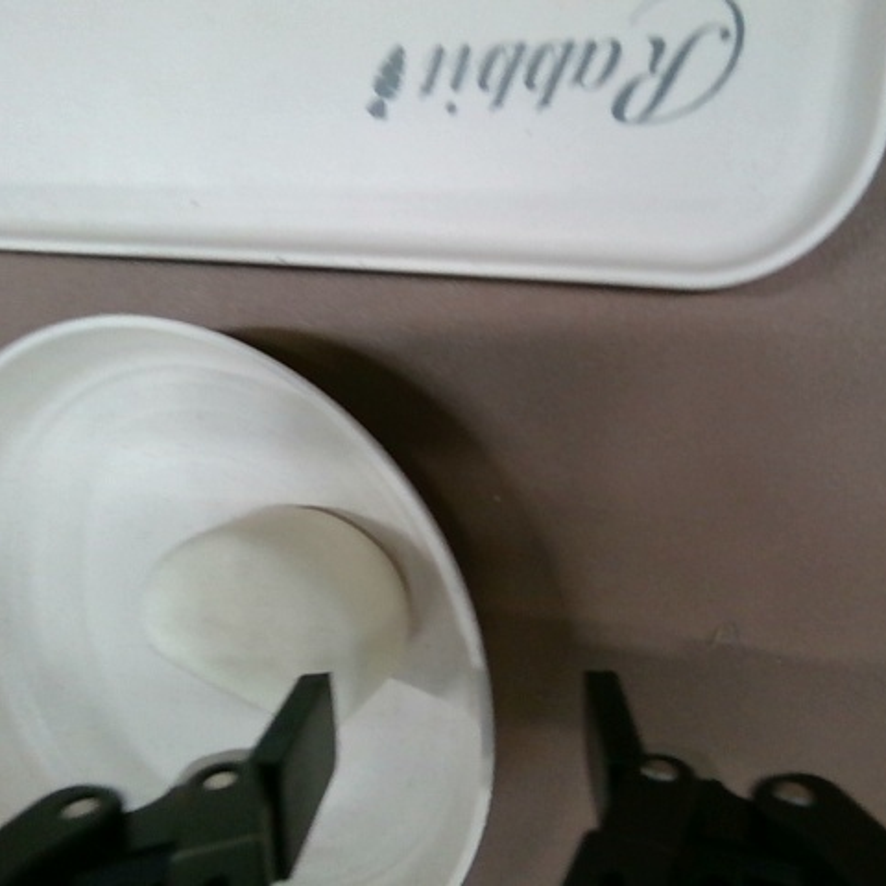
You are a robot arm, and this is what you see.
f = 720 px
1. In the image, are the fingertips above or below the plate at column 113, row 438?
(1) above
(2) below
(2)
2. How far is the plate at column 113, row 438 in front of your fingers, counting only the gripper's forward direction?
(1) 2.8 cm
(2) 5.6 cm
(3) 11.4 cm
(2)
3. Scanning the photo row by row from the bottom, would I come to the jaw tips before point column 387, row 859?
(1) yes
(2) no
(2)
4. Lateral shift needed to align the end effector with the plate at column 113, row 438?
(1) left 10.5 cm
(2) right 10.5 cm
(1)
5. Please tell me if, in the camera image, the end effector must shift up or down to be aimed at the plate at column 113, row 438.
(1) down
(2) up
(2)
